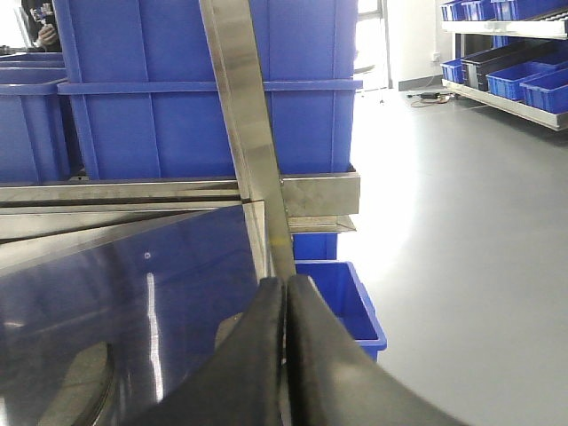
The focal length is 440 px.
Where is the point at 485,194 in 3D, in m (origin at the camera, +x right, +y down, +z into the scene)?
(1.078, -0.035, 2.369)

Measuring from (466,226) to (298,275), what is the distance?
7.064ft

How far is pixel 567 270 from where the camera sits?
1.69m

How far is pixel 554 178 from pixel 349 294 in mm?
1813

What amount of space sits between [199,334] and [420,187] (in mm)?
2359

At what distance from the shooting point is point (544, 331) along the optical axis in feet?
4.65

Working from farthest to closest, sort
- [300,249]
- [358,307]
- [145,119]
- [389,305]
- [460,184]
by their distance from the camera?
[460,184] → [389,305] → [300,249] → [358,307] → [145,119]

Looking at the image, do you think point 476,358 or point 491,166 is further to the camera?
point 491,166

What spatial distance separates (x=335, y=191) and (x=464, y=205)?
1.79 metres

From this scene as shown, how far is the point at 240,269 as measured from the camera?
18.89 inches

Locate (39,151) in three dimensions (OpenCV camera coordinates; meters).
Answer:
(-0.391, -0.080, 0.708)

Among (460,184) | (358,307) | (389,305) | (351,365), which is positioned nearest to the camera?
(351,365)

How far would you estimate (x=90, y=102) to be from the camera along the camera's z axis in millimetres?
681

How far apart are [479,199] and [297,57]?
1.96m

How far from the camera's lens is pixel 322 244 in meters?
1.33

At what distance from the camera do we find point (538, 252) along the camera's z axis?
71.69 inches

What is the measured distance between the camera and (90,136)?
2.306 ft

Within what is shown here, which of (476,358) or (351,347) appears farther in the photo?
(476,358)

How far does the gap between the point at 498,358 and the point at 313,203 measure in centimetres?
98.9

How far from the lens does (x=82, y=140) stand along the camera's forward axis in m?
0.70

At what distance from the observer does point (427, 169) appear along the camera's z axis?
280.3 cm

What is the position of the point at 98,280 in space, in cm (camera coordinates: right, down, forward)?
(-21.0, 9.0, 50.2)

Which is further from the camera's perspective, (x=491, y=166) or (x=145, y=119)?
(x=491, y=166)
